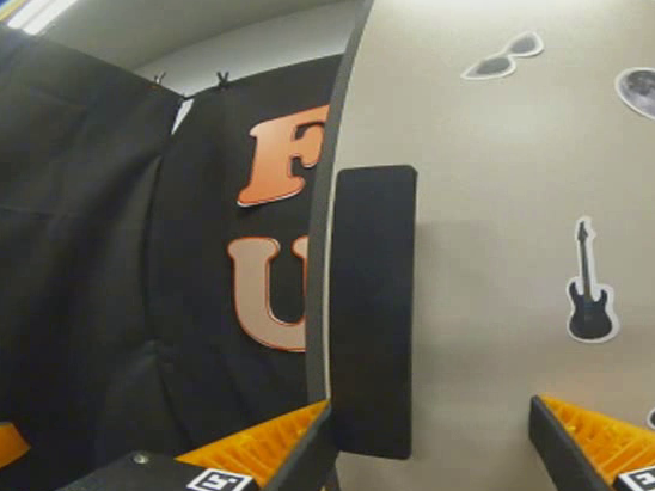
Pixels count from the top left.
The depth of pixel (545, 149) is 15.2 centimeters.
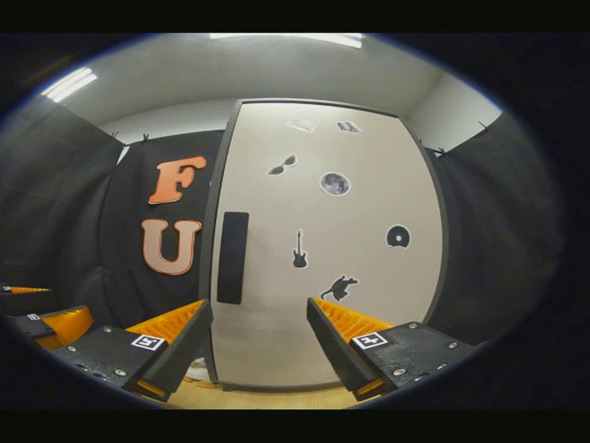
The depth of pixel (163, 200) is 72.7 centimeters.
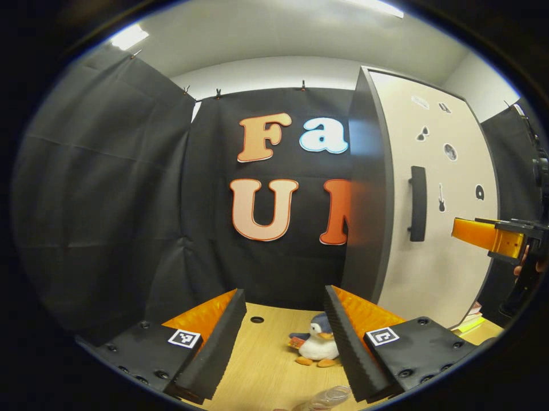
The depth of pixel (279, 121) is 80.3 centimeters.
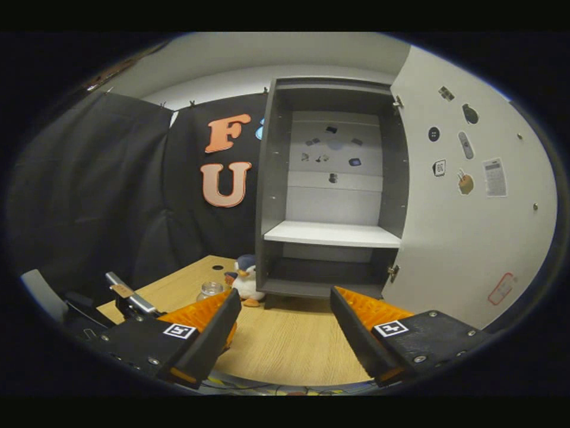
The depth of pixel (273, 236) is 52.1 centimeters.
